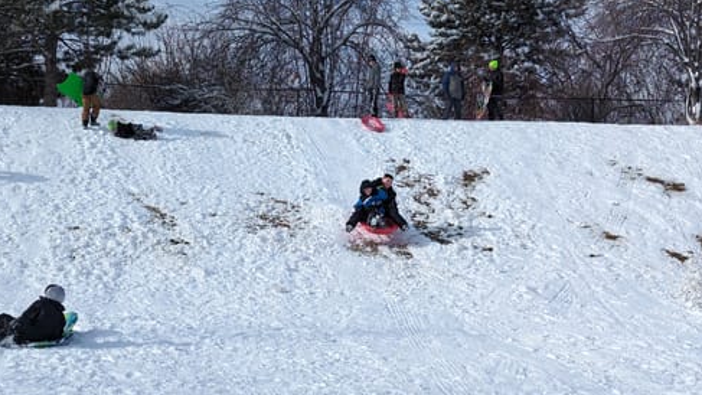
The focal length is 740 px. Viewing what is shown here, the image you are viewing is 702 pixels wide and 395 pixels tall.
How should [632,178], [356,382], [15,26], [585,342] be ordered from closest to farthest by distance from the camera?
1. [356,382]
2. [585,342]
3. [632,178]
4. [15,26]

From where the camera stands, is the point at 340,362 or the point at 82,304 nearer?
the point at 340,362

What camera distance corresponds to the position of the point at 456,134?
17578 millimetres

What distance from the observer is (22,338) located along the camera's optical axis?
7.74 meters

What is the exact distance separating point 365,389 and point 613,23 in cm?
1892

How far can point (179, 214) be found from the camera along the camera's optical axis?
1324cm

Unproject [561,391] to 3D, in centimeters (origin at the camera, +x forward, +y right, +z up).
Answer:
(724, 206, -190)

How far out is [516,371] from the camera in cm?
783

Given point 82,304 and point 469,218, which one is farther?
point 469,218

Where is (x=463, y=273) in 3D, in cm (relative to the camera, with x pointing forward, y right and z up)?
(1177, 178, -120)

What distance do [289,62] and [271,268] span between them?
1455 centimetres

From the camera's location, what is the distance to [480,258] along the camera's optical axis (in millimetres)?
12312

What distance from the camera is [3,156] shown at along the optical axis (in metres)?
14.7

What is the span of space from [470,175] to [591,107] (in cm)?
1278

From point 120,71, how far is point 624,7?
19520mm

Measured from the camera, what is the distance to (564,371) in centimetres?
795

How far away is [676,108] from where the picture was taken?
2910cm

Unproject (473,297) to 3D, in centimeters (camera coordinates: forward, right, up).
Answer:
(1085, 179, -146)

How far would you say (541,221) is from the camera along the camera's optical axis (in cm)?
1371

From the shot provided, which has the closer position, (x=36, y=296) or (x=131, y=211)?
(x=36, y=296)

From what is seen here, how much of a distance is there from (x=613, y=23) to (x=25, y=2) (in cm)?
1752

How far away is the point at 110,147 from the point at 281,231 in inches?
194

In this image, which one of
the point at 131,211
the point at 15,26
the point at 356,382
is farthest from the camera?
the point at 15,26
